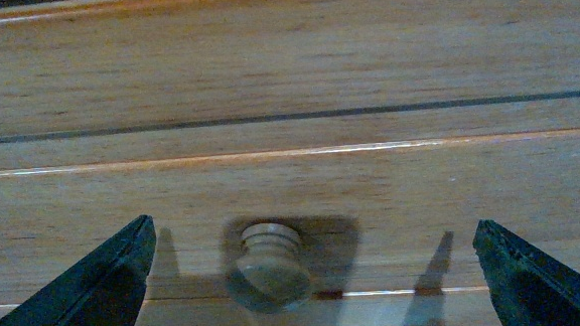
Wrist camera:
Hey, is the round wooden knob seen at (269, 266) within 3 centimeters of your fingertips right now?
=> yes
